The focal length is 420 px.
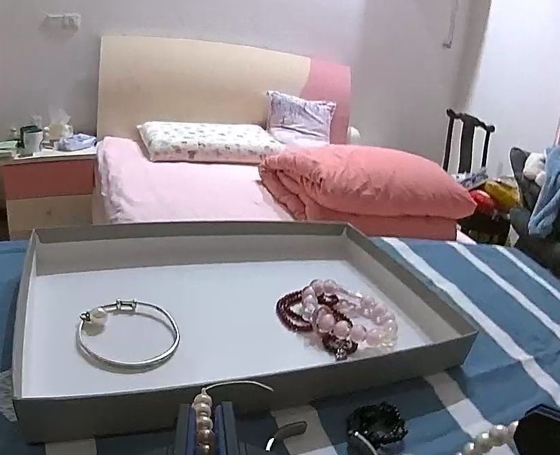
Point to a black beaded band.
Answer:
(377, 421)

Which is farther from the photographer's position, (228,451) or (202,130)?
(202,130)

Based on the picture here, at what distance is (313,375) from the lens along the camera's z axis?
0.731 feet

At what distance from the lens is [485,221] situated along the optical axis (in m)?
2.301

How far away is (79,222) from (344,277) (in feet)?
5.706

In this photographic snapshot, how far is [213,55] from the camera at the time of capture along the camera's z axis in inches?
82.47

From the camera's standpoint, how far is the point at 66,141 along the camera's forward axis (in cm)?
175.1

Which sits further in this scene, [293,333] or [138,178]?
[138,178]

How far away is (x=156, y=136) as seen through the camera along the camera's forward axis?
1.801 m

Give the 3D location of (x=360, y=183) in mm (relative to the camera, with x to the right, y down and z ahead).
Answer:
(257, -145, 1319)

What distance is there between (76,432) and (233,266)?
228 mm

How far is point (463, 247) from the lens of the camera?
600 millimetres

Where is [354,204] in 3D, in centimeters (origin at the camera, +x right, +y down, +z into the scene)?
(23.3, -7.7, 130.4)

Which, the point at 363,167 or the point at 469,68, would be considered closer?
the point at 363,167

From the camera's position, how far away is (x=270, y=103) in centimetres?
226.8

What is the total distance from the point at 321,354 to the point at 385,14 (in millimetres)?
2781

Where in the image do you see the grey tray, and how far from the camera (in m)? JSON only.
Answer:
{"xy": [343, 377], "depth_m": 0.236}

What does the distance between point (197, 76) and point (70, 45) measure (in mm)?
683

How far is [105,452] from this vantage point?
0.567ft

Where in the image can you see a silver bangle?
(127, 336)
